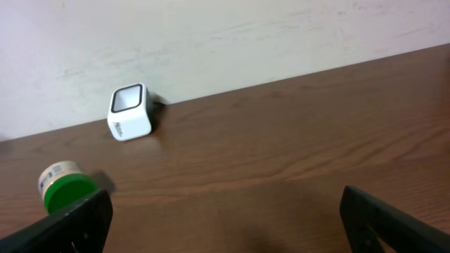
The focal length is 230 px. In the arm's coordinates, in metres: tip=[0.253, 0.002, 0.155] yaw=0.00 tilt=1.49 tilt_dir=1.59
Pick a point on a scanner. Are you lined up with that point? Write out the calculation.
Scanner: pixel (130, 112)
Where the gripper would land if it went straight down: below the picture
Offset right in the picture ≈ -0.224 m
Offset up in the picture ≈ 0.363 m
Picture right, in the arm's axes = (cos(yaw), sin(yaw)) = (cos(0.00), sin(0.00)) = (1.000, 0.000)
Picture up, in the arm's axes = (-sin(yaw), cos(yaw)) = (0.000, 1.000)
Move = offset right × picture right + offset up × picture up = -0.224 × (1.000, 0.000) + 0.363 × (0.000, 1.000) = (-0.224, 0.363) m
New position = tip + move = (0.253, 0.002) + (-0.224, 0.363) = (0.029, 0.365) m
Length of the move = √((-0.224)² + 0.363²) = 0.427 m
Lined up (within 0.02 m)? 0.427 ≥ 0.02, so no
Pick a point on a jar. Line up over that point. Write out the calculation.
Jar: pixel (65, 189)
Where the gripper would land if it went straight down: below the picture
Offset right in the picture ≈ -0.247 m
Offset up in the picture ≈ 0.158 m
Picture right, in the arm's axes = (cos(yaw), sin(yaw)) = (cos(0.00), sin(0.00)) = (1.000, 0.000)
Picture up, in the arm's axes = (-sin(yaw), cos(yaw)) = (0.000, 1.000)
Move = offset right × picture right + offset up × picture up = -0.247 × (1.000, 0.000) + 0.158 × (0.000, 1.000) = (-0.247, 0.158) m
New position = tip + move = (0.253, 0.002) + (-0.247, 0.158) = (0.006, 0.160) m
Length of the move = √((-0.247)² + 0.158²) = 0.293 m
Lined up already (within 0.02 m)? 0.293 ≥ 0.02, so no
